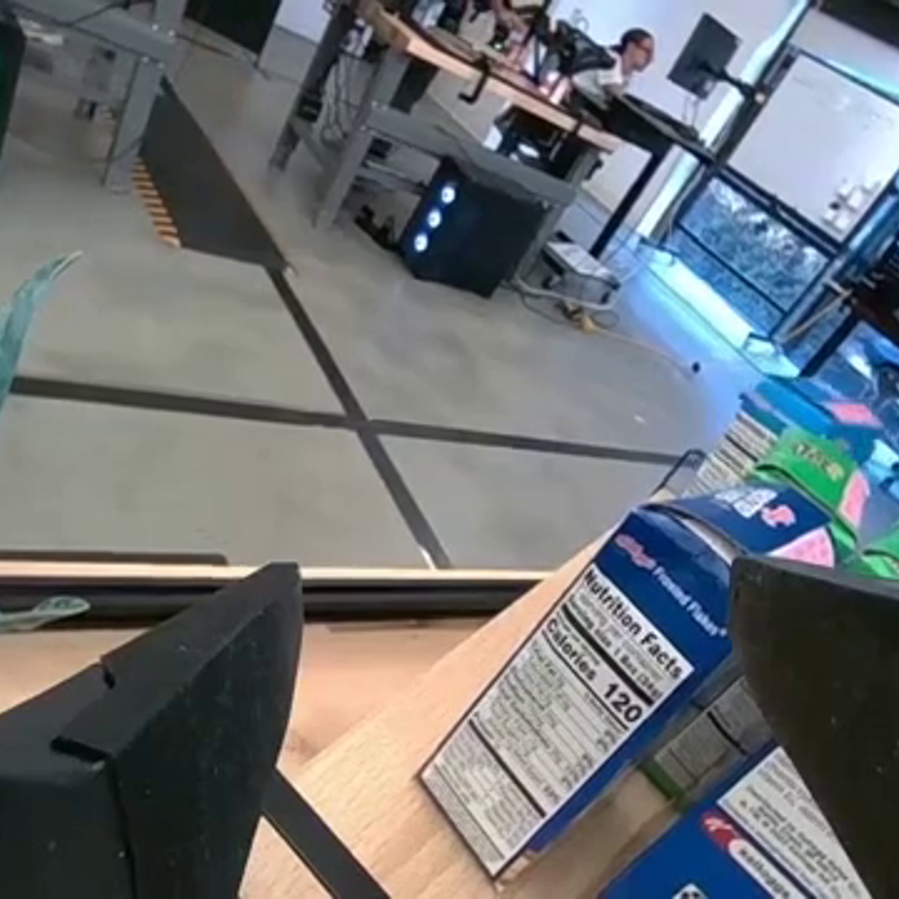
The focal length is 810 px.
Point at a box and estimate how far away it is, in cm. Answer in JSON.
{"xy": [600, 677], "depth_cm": 21.2}
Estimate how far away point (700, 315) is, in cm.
358.0
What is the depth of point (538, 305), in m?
3.143
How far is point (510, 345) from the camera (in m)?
2.709
